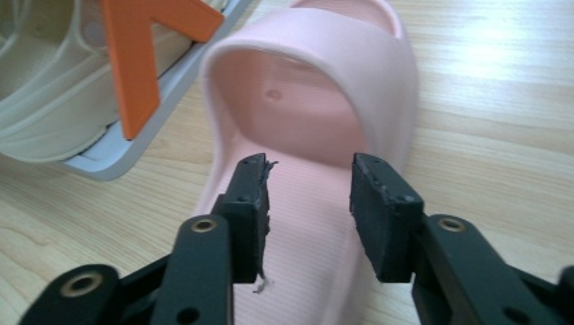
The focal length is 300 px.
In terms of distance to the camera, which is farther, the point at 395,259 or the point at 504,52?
the point at 504,52

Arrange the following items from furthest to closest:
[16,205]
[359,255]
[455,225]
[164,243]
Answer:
[16,205] → [164,243] → [359,255] → [455,225]

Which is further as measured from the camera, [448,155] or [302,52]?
[448,155]

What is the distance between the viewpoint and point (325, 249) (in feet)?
0.494

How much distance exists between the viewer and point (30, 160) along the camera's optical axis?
20.5 centimetres

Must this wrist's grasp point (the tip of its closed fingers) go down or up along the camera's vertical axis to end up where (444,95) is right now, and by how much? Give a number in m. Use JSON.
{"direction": "up", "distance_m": 0.049}

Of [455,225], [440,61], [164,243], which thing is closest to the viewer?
[455,225]

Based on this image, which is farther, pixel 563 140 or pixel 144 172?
pixel 144 172

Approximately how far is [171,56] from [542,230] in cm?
27.0

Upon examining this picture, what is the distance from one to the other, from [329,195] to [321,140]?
0.034m

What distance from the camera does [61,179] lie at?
0.226 m

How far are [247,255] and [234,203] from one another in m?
0.014

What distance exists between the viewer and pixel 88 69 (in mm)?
201

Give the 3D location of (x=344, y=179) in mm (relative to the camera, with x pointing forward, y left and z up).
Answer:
(170, -33, -10)

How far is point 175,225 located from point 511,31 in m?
0.256

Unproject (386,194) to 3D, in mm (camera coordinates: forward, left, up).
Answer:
(74, -25, -8)

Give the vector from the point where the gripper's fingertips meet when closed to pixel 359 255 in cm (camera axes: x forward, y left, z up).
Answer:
(3.1, -2.7, -3.9)

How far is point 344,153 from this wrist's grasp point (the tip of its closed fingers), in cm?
6.5

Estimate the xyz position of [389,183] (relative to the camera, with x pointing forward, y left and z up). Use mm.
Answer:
(79, -28, -6)

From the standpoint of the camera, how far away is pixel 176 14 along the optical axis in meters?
0.220

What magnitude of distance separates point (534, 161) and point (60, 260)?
28.0 cm

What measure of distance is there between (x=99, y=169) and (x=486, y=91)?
0.258 meters

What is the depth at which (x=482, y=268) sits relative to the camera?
55 millimetres

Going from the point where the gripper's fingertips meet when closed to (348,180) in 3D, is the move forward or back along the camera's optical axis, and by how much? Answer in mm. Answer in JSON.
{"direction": "forward", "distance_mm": 56}

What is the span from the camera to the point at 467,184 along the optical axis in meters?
0.151

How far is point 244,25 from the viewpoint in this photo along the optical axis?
281mm

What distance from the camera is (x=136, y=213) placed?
7.53 inches
